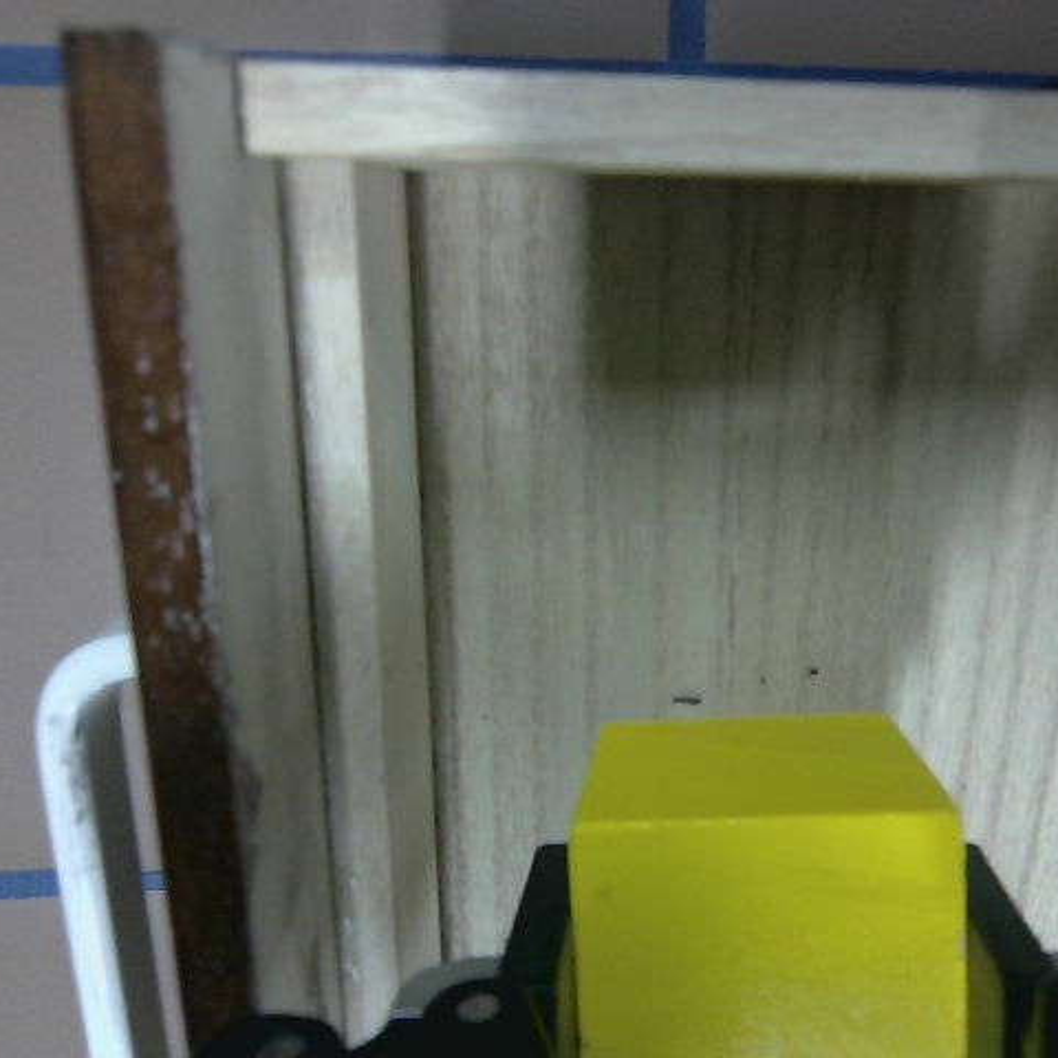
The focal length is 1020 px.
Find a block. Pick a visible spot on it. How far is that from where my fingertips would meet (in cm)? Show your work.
Where the fingertips would meet: at (755, 899), depth ≈ 16.0 cm
Block: at (763, 882), depth ≈ 13.4 cm
Forward = object depth - fingertip depth = 13.4 - 16.0 = -2.6 cm
Right of the fingertips ≈ -0.1 cm
Down from the fingertips ≈ -1.2 cm
Straight-line distance = √(forward² + right² + down²) = √((-2.6)² + (-0.1)² + (-1.2)²) = 2.9 cm
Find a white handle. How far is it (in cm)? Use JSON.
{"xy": [62, 836], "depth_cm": 15.7}
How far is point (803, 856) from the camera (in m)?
0.13
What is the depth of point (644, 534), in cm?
18.4
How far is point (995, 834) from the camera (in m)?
0.21
